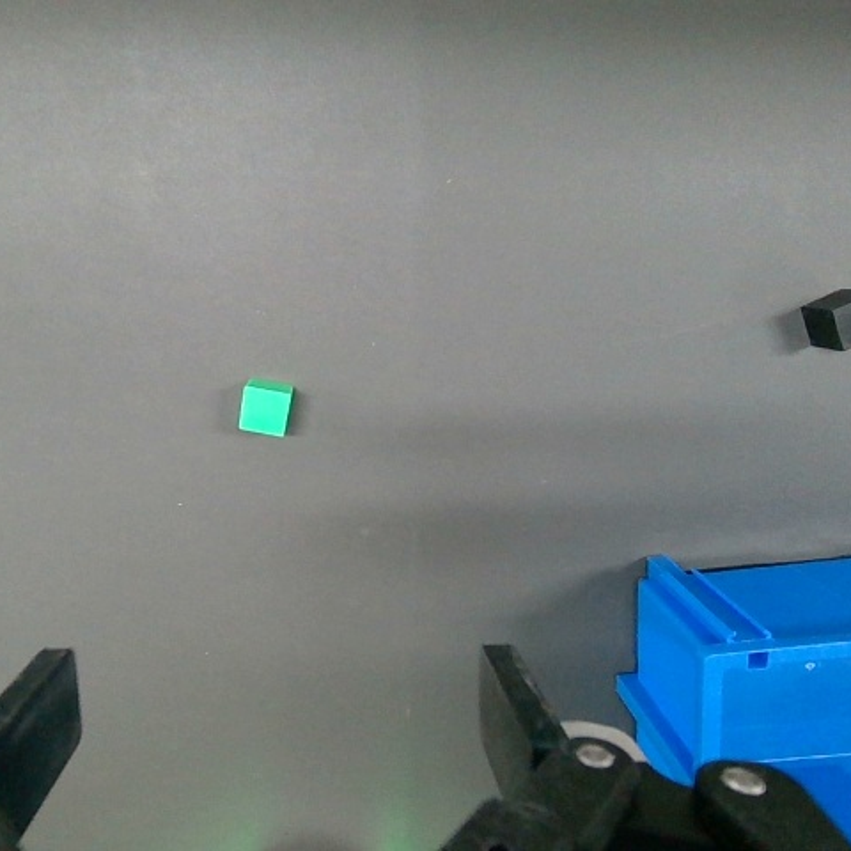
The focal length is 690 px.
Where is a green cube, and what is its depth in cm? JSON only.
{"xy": [266, 403], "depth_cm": 54.0}
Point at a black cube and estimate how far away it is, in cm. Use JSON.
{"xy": [841, 320], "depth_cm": 52.5}
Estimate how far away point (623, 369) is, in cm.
56.1
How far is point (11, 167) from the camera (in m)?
0.526
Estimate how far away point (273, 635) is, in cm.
61.9
